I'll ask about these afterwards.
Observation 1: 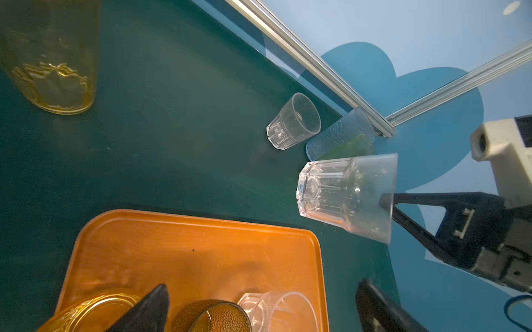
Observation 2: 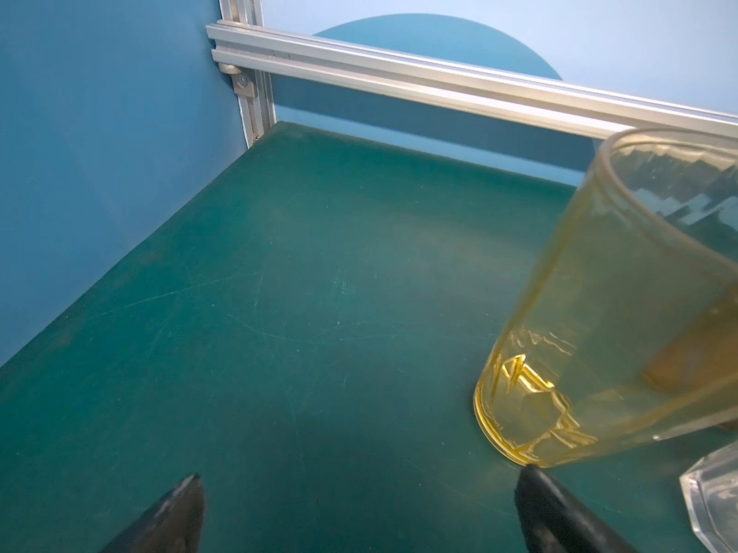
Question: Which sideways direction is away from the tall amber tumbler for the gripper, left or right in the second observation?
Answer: left

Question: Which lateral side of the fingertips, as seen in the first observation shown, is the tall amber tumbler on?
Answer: left

